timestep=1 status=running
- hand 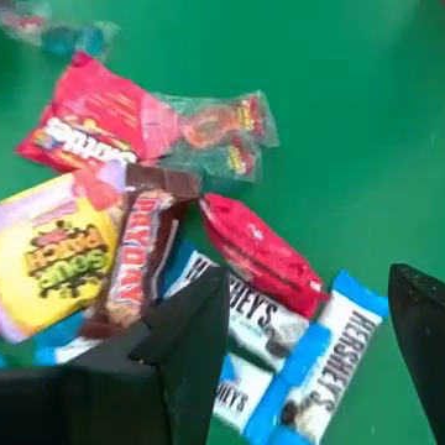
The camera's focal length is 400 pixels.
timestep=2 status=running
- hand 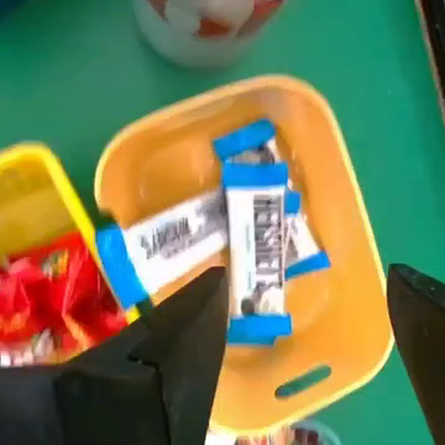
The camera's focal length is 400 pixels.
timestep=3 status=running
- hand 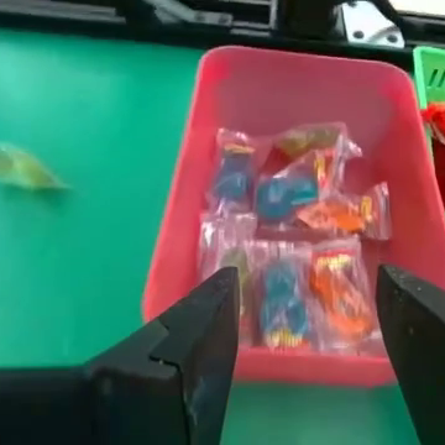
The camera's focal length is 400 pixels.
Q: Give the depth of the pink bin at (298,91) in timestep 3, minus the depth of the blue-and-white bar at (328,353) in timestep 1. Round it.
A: 0.06 metres
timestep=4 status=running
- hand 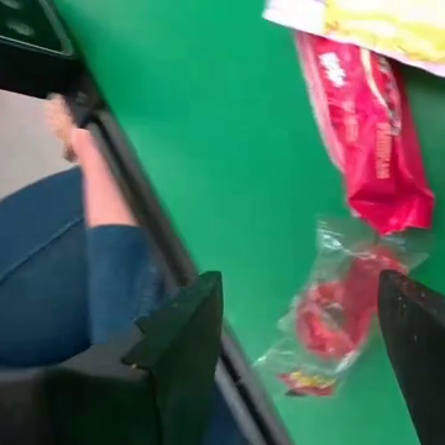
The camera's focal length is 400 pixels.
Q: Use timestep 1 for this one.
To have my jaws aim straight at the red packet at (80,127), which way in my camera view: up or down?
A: Up
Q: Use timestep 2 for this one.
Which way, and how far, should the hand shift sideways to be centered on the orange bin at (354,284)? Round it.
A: Right by 0.04 metres
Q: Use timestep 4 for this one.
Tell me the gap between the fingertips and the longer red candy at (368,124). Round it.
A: About 0.05 metres
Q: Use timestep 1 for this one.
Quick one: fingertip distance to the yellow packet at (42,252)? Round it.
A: About 0.16 metres
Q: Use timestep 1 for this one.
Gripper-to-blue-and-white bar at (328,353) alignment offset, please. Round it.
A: Right by 0.02 metres and down by 0.08 metres
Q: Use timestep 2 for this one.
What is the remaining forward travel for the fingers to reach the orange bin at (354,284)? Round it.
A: About 0.10 metres
